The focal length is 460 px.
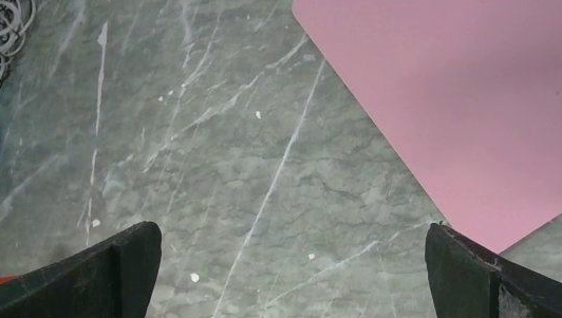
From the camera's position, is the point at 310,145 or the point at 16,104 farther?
the point at 16,104

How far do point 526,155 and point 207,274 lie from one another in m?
0.231

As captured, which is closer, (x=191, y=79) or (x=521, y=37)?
(x=521, y=37)

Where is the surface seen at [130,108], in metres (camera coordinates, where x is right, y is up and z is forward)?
(-0.126, 0.042, 0.395)

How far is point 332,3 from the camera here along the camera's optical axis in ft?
1.034

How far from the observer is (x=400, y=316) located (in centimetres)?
27.5

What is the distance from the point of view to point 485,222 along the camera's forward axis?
25.5 centimetres

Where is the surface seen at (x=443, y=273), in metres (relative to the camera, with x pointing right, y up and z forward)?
(0.045, -0.032, 0.124)

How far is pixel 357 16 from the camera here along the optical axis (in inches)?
12.04

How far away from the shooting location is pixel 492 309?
90 mm

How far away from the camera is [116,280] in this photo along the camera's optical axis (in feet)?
0.392

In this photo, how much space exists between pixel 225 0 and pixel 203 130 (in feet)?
0.334

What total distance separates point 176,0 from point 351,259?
0.250 meters

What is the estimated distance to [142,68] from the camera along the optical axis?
0.393 m

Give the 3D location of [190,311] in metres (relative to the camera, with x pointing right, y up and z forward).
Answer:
(-0.068, -0.115, 0.346)

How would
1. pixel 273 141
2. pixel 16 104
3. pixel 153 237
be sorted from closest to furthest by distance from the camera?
pixel 153 237
pixel 273 141
pixel 16 104

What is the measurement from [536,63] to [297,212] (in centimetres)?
17.3

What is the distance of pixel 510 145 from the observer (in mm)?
255

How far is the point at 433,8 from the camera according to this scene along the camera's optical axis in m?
0.284

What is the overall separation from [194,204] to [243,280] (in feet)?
0.230

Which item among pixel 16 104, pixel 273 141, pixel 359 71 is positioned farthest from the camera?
pixel 16 104

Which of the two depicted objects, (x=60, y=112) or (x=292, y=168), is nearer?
(x=292, y=168)

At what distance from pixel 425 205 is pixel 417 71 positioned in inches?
3.29
